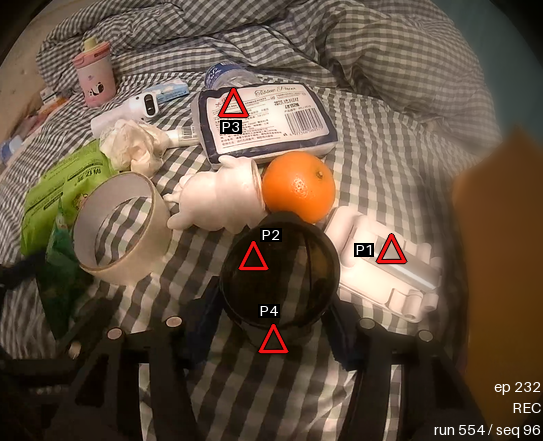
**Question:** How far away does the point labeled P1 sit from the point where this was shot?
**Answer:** Around 137 mm

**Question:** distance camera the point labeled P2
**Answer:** Around 112 mm

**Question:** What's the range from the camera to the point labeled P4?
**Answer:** Around 93 mm

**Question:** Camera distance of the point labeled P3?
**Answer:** Around 168 mm

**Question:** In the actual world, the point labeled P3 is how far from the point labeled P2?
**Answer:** Around 140 mm

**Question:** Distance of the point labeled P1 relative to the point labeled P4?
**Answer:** Around 106 mm

